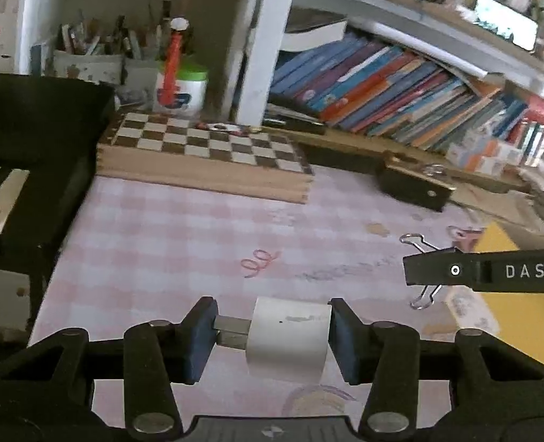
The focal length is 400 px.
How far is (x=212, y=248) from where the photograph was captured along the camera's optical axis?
1.409 ft

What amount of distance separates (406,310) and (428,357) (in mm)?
352

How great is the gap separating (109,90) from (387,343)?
2.022ft

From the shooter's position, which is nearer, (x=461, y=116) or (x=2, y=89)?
(x=2, y=89)

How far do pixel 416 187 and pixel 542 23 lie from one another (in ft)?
1.654

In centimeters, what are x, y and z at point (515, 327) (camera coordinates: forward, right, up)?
(32.3, 23.4, -10.3)

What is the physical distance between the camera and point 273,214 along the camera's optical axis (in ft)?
1.699

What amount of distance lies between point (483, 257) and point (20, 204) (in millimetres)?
424

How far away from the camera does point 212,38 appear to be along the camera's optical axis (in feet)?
2.599

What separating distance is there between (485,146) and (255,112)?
524 millimetres

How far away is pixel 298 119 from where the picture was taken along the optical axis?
70.4cm

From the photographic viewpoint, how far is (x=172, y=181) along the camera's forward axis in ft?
1.668

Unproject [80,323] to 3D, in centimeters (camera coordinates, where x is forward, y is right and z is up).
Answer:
(29.8, -15.9, -8.6)

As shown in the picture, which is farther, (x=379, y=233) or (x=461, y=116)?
(x=461, y=116)

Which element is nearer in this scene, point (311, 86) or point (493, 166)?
point (311, 86)

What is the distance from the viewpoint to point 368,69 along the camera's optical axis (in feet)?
2.315

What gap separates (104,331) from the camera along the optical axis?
0.984 feet

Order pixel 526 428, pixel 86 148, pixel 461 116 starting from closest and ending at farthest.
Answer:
pixel 526 428 < pixel 86 148 < pixel 461 116

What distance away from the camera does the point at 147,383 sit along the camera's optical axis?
0.073 m

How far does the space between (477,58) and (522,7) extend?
0.661ft

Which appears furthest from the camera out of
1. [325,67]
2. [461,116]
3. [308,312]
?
[461,116]

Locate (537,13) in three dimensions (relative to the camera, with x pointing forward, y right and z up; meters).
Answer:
(0.644, 0.584, 0.451)

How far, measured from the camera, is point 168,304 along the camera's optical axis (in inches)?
13.59
